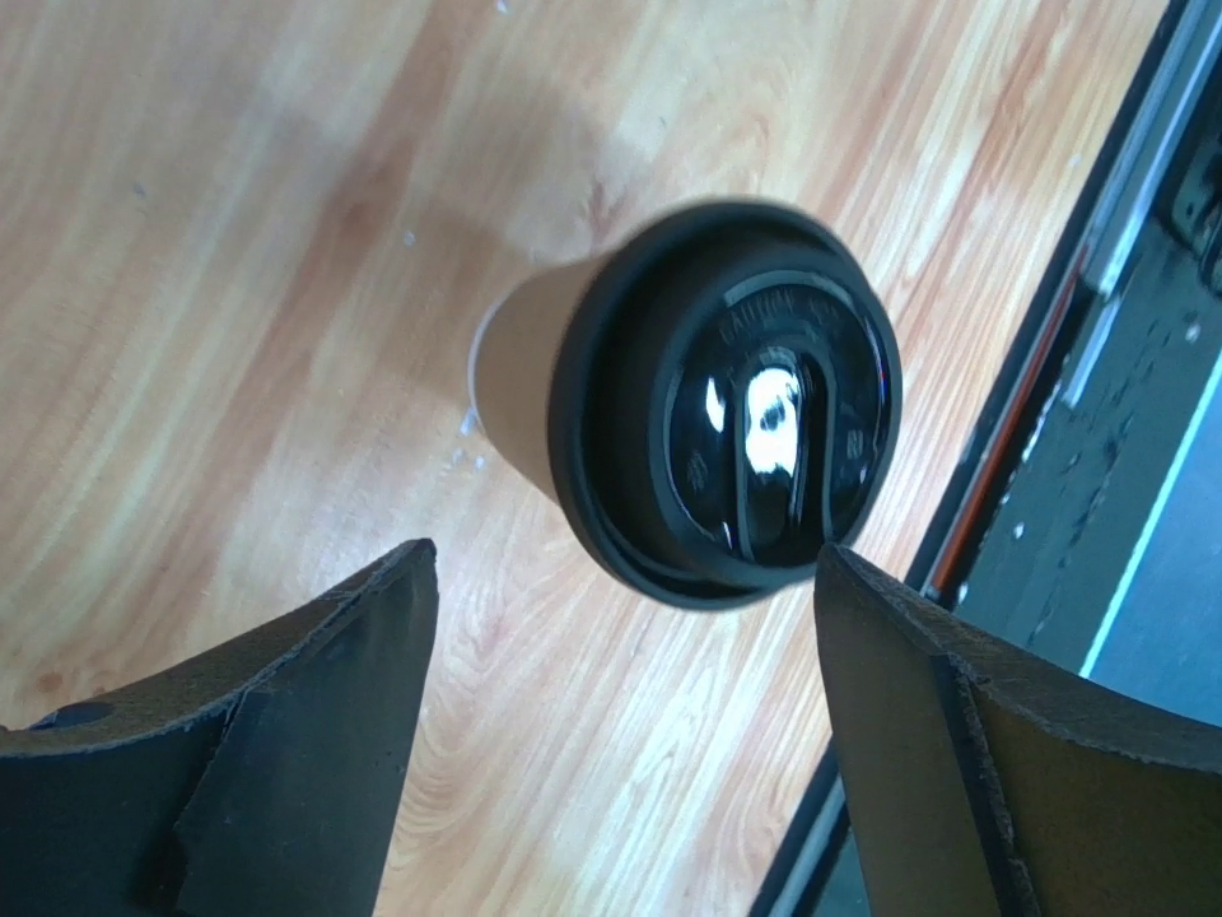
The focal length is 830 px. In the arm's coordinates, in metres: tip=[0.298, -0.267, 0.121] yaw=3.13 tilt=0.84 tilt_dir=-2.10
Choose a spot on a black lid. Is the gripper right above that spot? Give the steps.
Black lid: at (727, 371)
Spot straight below the gripper: (584, 549)
Offset right in the image: about 0.024 m
Offset up in the image: about 0.035 m
Image right, in the arm's axes = (cos(yaw), sin(yaw)) = (cos(3.13), sin(3.13)) = (-1.000, 0.012)
Image up, in the arm's axes = (-sin(yaw), cos(yaw)) = (-0.012, -1.000)
Move = offset right * image right + offset up * image up = 0.024 * (-1.000, 0.012) + 0.035 * (-0.012, -1.000) = (-0.024, -0.035) m
Goal = tip + move = (0.298, -0.267) + (-0.024, -0.035) = (0.274, -0.302) m
Length of the move = sqrt((-0.024)^2 + (-0.035)^2) = 0.042 m
Lined up (within 0.02 m)? 0.042 >= 0.02, so no
